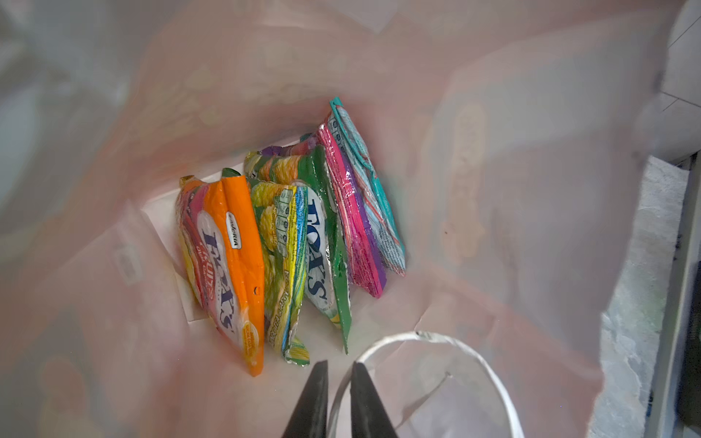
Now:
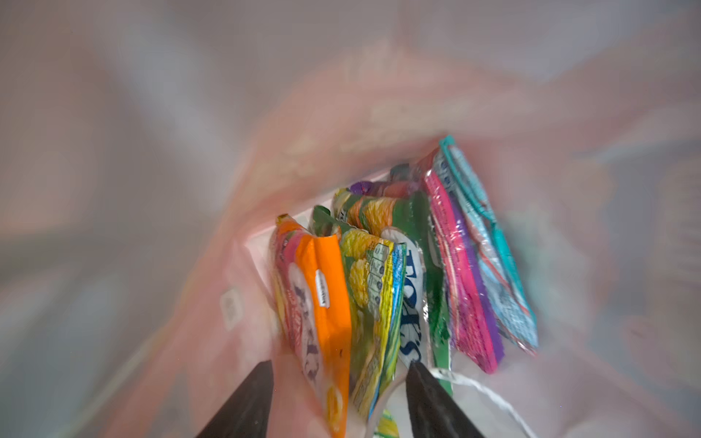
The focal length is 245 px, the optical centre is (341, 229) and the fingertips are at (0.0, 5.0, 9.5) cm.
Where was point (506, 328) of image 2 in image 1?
[385, 257]
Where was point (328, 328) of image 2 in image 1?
[241, 268]
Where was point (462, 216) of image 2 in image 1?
[350, 167]
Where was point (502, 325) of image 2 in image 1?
[383, 255]
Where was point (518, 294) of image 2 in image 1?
[391, 228]
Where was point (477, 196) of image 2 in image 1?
[360, 150]
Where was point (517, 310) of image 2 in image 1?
[391, 241]
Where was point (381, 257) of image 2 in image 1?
[286, 200]
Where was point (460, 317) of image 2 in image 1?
[353, 252]
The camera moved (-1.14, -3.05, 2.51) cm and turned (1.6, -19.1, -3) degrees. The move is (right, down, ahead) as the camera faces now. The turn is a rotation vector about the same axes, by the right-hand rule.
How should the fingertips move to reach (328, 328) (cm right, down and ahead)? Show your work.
Same point in image 1: (241, 268)
Lens distortion: small
Corrected for the turn = (241, 268) rotated by (-1.6, 19.1, 3) degrees = (326, 269)
Parallax in y = 269 − 328 = -59 px
Pixels from centre = 269 − 229 = 40 px
Depth = (focal length × move down − pixels from centre × move ahead) / parallax = (245 × (-3.05) − 40 × 2.51) / (-59) = (-747.25 − 100.4) / (-59) = -847.65 / (-59) = 14.4 cm
Right of the camera ≈ -0.7 cm
Down from the camera ≈ 5.4 cm
Offset = (right, down, depth) − fingertips = (-0.7, 5.4, 14.4) − (0.0, 5.0, 9.5) = (-0.7, 0.4, 4.9) cm
If I closed now, would that point be between the fingertips? no
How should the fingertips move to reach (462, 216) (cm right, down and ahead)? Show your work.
Same point in image 1: (350, 167)
Lens distortion: small, but non-square pixels can throw off triangulation
Depth ≈ 16.7 cm
Right of the camera = (x − centre x) × depth / focal length = (462 − 341) × 16.7 / 245 = 8.2 cm
Down from the camera = (y − centre y) × depth / focal length = (216 − 229) × 16.7 / 245 = -0.9 cm
Offset = (right, down, depth) − fingertips = (8.2, -0.9, 16.7) − (0.0, 5.0, 9.5) = (8.2, -5.9, 7.2) cm
If I closed now, would that point be between the fingertips? no
